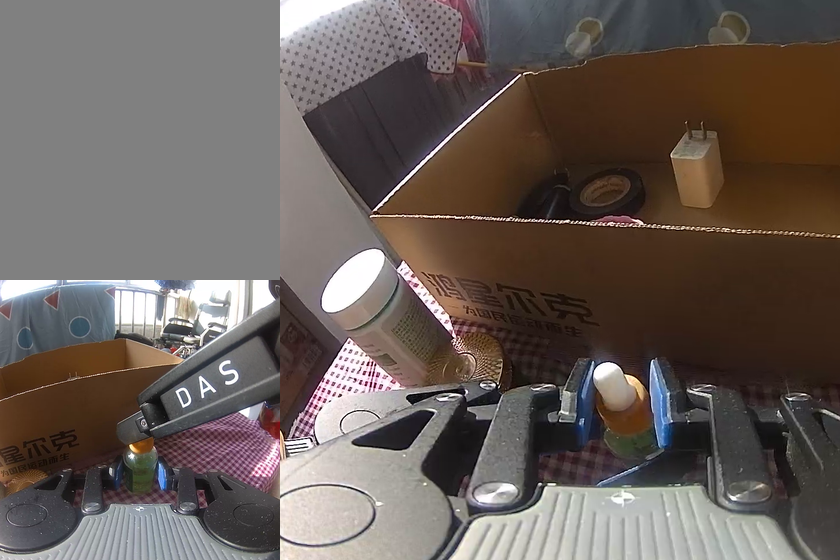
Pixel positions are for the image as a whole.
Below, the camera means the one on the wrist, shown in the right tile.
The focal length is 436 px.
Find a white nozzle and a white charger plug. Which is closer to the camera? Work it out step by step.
White nozzle: at (610, 380), depth ≈ 11.9 cm
White charger plug: at (698, 169), depth ≈ 29.5 cm
Depths: 11.9 < 29.5
Answer: white nozzle
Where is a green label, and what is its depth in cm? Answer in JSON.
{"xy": [632, 446], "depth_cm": 12.2}
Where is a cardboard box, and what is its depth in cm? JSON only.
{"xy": [685, 311], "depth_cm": 19.2}
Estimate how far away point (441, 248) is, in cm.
23.3
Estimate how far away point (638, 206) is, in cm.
33.2
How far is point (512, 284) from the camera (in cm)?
23.2
